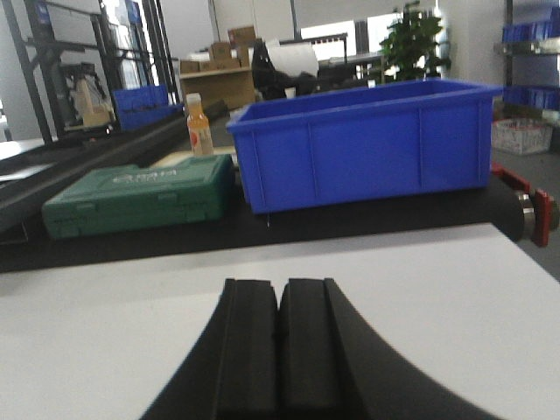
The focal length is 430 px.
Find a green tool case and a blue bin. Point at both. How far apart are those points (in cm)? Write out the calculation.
Green tool case: pixel (117, 199), depth: about 80.2 cm
Blue bin: pixel (407, 137), depth: about 75.0 cm
Offset across the image: about 53.0 cm
Depth offset = 80.2 - 75.0 = 5.2 cm
Distance = sqrt(offset across the image^2 + depth offset^2) = sqrt(53.0^2 + 5.2^2) = 53.3 cm
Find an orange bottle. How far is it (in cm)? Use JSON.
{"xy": [197, 122], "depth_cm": 123.3}
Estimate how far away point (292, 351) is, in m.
0.088
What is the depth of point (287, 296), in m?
0.111
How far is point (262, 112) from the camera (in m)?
1.059
